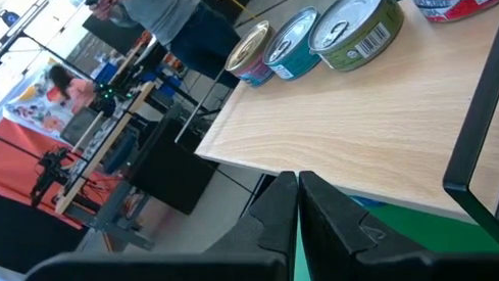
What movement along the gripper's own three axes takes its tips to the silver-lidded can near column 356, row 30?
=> right: 6.3 cm, then up: 3.7 cm, then forward: 18.7 cm
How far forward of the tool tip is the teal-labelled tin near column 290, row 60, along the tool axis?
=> 26.9 cm
